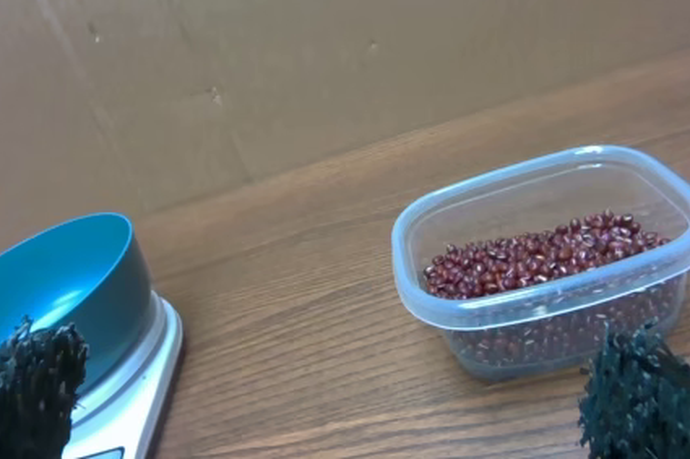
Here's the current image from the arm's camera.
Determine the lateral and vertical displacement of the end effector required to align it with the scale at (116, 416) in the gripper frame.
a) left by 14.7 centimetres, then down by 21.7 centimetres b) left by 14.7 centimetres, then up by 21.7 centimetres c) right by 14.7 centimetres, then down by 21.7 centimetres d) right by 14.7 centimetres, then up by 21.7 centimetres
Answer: a) left by 14.7 centimetres, then down by 21.7 centimetres
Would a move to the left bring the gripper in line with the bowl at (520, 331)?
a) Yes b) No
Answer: b) No
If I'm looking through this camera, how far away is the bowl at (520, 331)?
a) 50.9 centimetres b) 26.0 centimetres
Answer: b) 26.0 centimetres
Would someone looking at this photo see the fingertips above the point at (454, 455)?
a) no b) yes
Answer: b) yes
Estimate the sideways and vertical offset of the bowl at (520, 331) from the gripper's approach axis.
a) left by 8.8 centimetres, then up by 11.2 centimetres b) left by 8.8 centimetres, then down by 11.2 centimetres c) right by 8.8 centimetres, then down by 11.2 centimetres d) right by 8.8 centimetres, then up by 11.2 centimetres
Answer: c) right by 8.8 centimetres, then down by 11.2 centimetres
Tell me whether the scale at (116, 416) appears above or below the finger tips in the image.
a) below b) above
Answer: a) below
